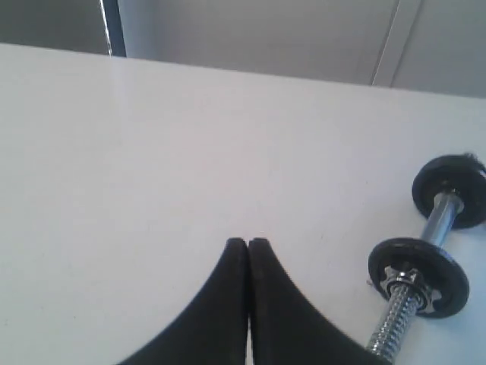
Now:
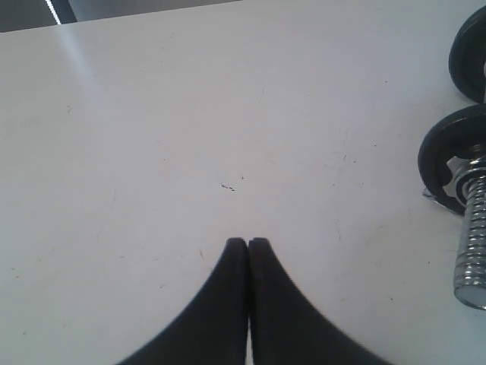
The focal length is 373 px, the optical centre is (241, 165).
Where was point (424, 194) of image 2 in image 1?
[367, 281]
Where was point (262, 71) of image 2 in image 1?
[276, 144]
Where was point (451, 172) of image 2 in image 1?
[386, 275]
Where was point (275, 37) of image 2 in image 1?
[292, 115]
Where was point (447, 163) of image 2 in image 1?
[385, 268]
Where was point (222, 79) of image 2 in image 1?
[245, 143]
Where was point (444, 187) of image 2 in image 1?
[381, 282]
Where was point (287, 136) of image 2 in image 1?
[284, 208]
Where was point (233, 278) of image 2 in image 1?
on the gripper
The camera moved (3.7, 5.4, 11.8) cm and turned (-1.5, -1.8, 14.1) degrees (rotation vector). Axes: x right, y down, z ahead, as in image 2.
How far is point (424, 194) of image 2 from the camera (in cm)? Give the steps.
Match in image 1: (367, 281)
Lens distortion: small
Without the rotation = (367, 281) rotated by (1.5, 1.8, -14.1) degrees = (403, 236)
Parallax in y = 236 - 194 = 42 px
Pixels from centre = 236 - 165 = 71 px
Depth = (focal length · move down - pixels from centre · move ahead) / parallax = (373 · 5.4 - 71 · 11.8) / 42 = (2014.2 - 837.8) / 42 = 1176.4 / 42 = 28.0 cm
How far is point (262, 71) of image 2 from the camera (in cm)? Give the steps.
Match in image 1: (276, 144)
Lens distortion: small
Without the rotation = (276, 144) rotated by (1.5, 1.8, -14.1) degrees = (280, 125)
Parallax in y = 125 - 71 = 54 px
Pixels from centre = 125 - 165 = -40 px
Depth = (focal length · move down - pixels from centre · move ahead) / parallax = (373 · 5.4 - (-40) · 11.8) / 54 = (2014.2 - (-472)) / 54 = 2486.2 / 54 = 46.0 cm
